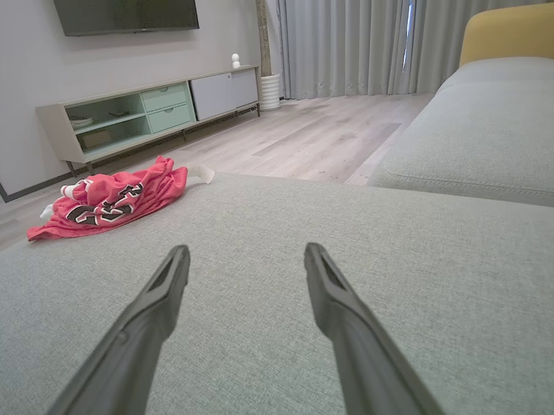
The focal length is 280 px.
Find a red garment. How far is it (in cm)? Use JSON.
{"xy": [107, 200], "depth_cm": 39.2}
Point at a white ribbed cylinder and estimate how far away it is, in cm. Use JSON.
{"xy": [272, 81], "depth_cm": 312.9}
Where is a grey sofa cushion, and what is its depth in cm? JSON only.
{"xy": [508, 140], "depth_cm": 50.4}
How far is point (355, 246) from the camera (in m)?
0.269
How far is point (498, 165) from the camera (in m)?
0.457
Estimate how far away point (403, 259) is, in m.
0.243
